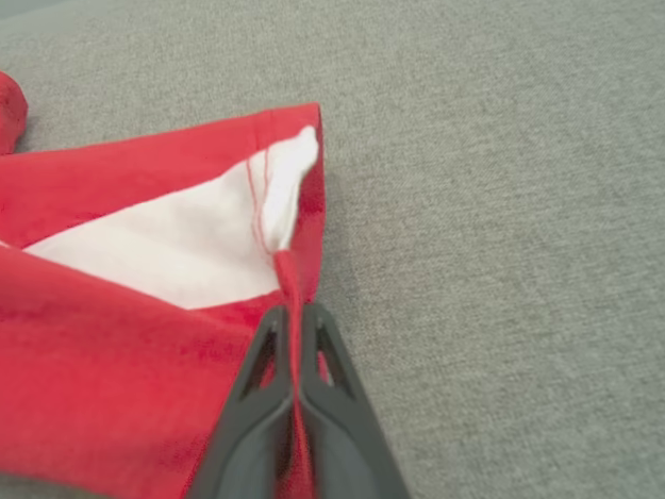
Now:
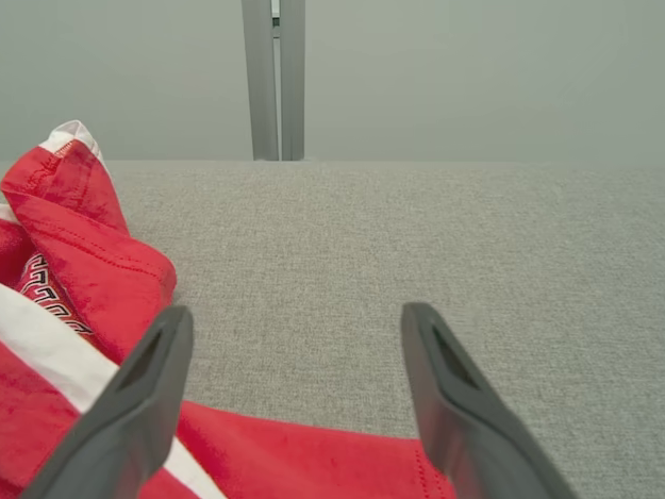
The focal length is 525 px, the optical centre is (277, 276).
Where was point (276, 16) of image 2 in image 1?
out of view
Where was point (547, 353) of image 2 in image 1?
[490, 65]
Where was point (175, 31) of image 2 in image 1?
out of view
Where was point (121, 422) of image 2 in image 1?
on the gripper
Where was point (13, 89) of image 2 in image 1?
out of view
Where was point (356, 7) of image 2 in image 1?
out of view
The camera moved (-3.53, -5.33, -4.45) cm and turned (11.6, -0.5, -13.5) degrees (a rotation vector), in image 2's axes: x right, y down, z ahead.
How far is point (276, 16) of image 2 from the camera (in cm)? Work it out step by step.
In image 1: out of view, so can't triangulate
Depth by eye ≈ 64.7 cm
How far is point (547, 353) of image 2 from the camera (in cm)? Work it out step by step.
In image 1: (490, 65)
Lens distortion: small
Corrected for the turn = (490, 65) rotated by (-11.6, 0.5, 13.5) degrees = (514, 231)
Disparity in y = 231 - 353 = -122 px
Pixels from centre = 231 - 276 = -45 px
Depth = (focal length * move down - pixels from centre * move ahead) / disparity = (525 * (-5.33) - (-45) * (-4.45)) / (-122) = (-2798.25 - 200.25) / (-122) = -2998.5 / (-122) = 24.6 cm
